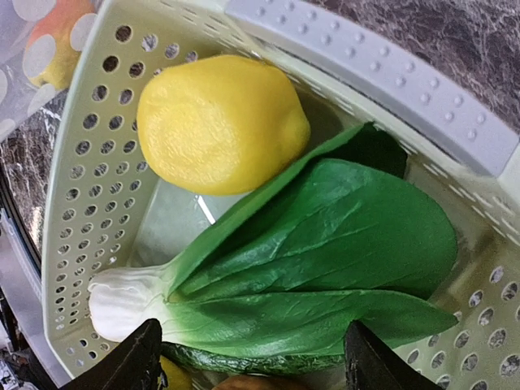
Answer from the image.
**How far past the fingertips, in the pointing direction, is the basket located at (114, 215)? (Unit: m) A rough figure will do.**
about 0.09 metres

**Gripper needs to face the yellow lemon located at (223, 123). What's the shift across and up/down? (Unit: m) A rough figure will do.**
0.01 metres left / 0.07 metres up

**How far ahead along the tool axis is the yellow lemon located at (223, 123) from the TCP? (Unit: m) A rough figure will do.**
about 0.03 metres

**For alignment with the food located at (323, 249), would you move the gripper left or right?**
right

